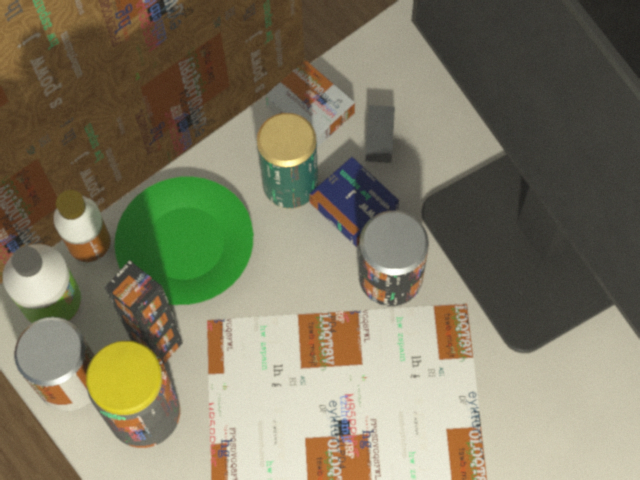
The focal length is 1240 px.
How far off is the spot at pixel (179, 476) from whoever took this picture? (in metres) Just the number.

1.34

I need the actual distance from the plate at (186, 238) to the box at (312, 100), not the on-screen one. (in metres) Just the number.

0.22

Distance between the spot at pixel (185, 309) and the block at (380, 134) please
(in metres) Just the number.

0.31

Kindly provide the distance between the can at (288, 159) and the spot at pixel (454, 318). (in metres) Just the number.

0.26

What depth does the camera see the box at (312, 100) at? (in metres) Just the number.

1.48

